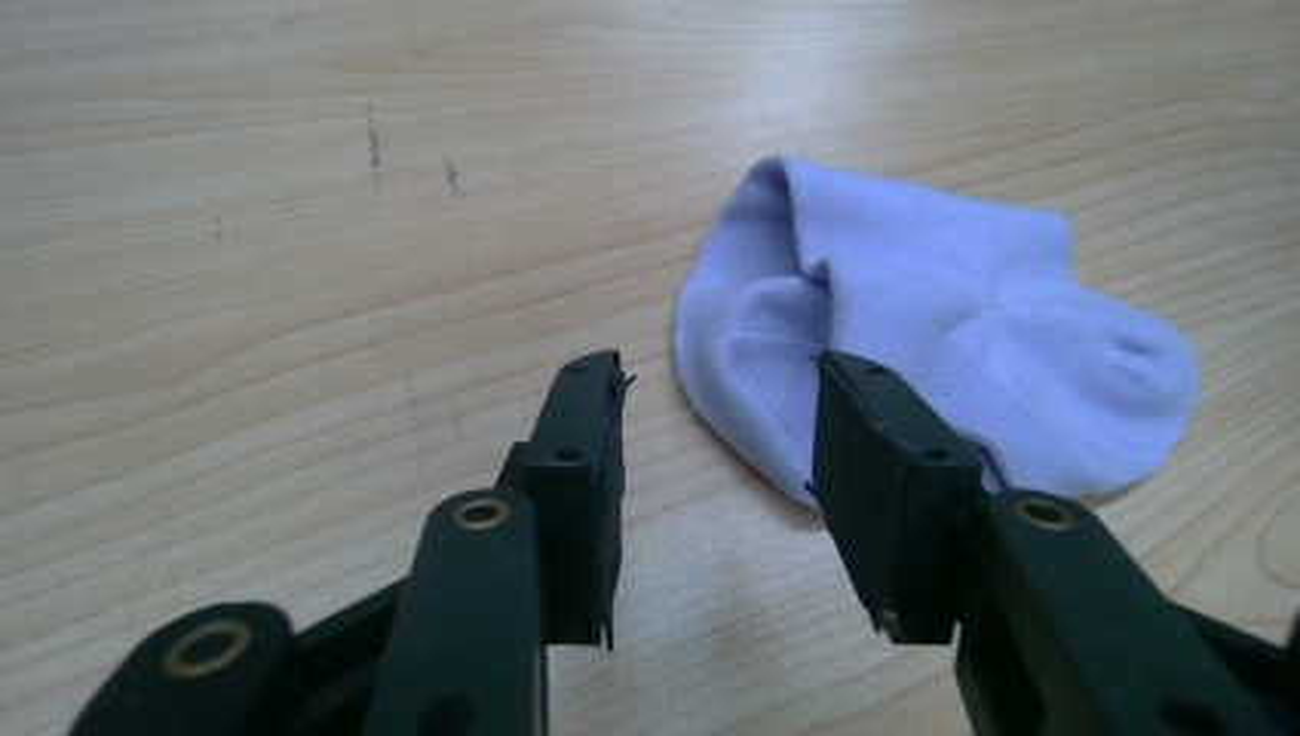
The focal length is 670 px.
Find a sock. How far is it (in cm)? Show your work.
Position in the image: (906, 274)
Endpoints: (677, 305), (1188, 412)
Apparent span = √((1188 − 677)² + (412 − 305)²) = 522 px
Actual span ≈ 12.4 cm
Distance = focal length × actual span / apparent span = 670 × 12.4 / 522 = 15.9 cm
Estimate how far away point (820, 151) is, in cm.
20.8
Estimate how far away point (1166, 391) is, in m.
0.156
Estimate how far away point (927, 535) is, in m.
0.074
